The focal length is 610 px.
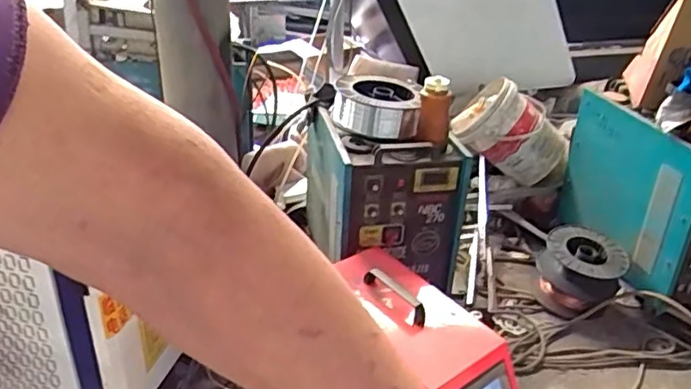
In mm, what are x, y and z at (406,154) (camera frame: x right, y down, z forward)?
(166, -110, 1661)

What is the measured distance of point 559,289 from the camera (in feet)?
6.768

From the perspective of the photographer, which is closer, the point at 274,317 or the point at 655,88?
the point at 274,317

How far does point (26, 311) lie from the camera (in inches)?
53.54

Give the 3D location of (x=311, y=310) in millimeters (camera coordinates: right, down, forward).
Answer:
(-18, 59, 315)

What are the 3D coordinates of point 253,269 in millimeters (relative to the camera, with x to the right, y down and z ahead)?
(-44, 36, 294)

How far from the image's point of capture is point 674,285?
192.4 centimetres

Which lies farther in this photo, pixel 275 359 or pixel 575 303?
pixel 575 303

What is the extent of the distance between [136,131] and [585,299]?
6.440ft

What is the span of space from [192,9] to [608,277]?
1486 millimetres

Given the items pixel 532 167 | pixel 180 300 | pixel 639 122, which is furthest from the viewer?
pixel 532 167

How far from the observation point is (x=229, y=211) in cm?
29.2

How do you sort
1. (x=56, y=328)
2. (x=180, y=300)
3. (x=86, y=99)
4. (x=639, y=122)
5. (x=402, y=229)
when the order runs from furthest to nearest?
(x=639, y=122) > (x=402, y=229) > (x=56, y=328) > (x=180, y=300) > (x=86, y=99)

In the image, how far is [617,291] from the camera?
2.047 metres

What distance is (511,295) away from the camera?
6.841 feet

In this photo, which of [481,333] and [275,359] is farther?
[481,333]

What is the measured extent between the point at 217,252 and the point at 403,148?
1.405 metres

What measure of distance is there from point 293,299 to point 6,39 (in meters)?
0.170

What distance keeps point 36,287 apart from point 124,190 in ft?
3.936

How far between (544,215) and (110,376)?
1.763m

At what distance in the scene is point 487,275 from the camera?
7.055ft

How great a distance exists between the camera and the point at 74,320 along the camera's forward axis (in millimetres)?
1354

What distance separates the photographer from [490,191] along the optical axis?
98.40 inches
